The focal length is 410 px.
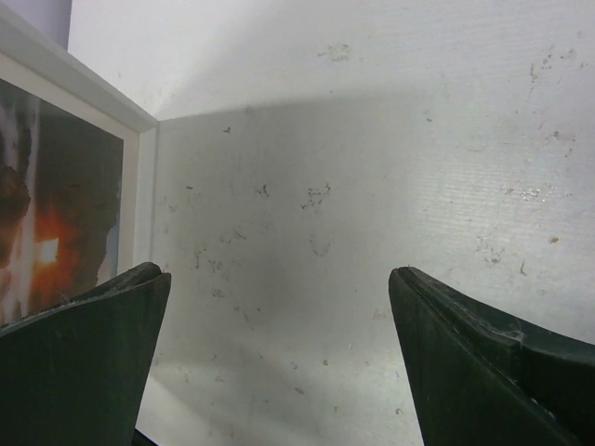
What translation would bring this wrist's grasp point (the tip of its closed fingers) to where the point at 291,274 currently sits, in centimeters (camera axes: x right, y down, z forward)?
(0.1, 3.5, 26.6)

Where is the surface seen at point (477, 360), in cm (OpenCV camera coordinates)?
(3.7, 2.8, 8.4)

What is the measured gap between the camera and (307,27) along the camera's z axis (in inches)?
16.45

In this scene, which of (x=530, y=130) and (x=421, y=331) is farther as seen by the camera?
(x=530, y=130)

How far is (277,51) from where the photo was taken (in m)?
0.440

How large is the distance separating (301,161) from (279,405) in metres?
0.254

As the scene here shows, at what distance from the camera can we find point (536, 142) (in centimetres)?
29.4

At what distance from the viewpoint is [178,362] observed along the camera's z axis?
51.2 centimetres

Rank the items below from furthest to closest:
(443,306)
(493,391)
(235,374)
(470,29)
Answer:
(235,374)
(470,29)
(443,306)
(493,391)

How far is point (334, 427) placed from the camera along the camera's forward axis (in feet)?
1.243

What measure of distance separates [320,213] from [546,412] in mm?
338

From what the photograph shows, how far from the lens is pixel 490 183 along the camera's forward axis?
1.021 ft

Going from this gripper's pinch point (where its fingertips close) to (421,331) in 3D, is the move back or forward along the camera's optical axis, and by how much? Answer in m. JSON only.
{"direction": "back", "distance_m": 0.032}

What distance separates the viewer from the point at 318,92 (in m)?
0.406

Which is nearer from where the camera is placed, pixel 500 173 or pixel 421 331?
pixel 421 331

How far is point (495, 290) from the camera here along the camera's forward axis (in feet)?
1.003

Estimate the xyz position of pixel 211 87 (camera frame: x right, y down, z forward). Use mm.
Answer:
(-108, -168, 499)

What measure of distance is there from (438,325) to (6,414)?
9.3 cm

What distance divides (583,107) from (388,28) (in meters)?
0.173

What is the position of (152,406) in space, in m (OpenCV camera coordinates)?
(-0.199, 0.250, 0.541)

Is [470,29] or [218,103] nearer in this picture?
[470,29]

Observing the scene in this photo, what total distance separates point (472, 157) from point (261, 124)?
0.227m

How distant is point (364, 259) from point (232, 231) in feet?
0.554

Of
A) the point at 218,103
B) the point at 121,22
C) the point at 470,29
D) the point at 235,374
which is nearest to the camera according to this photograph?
the point at 470,29

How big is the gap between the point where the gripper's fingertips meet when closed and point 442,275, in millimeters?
220

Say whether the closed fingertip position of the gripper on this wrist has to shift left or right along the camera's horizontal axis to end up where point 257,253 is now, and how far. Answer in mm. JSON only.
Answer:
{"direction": "left", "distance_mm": 37}

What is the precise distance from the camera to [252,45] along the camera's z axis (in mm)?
461
